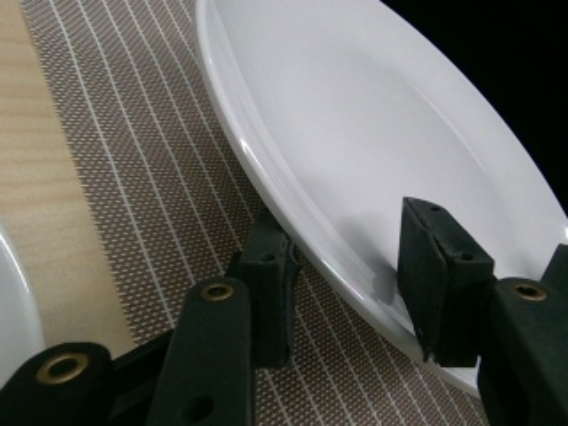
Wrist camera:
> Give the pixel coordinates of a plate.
[359, 134]
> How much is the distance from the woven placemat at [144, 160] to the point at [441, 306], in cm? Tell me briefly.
Close to 13cm.
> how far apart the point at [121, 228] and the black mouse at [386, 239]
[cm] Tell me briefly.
I can't tell, because I don't see any black mouse.
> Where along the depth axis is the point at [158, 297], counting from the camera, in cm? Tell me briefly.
13cm from the camera.
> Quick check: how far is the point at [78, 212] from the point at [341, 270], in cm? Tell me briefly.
Close to 10cm.
